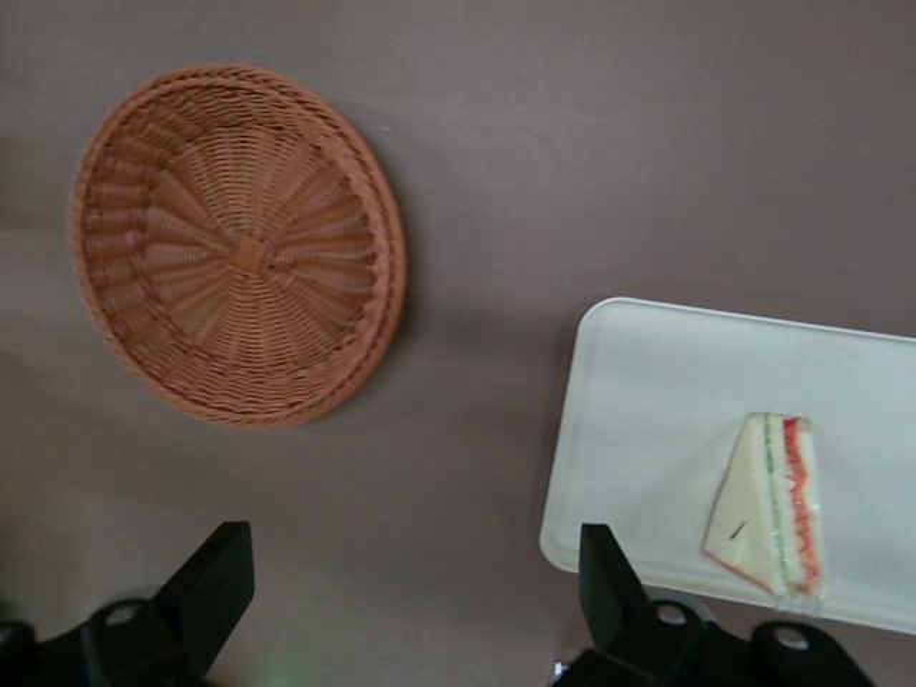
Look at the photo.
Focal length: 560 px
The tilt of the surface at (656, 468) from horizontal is 1°.
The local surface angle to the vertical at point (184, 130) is 31°.
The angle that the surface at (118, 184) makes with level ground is 60°.
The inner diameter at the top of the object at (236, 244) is 10.7 inches.
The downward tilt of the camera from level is 74°.
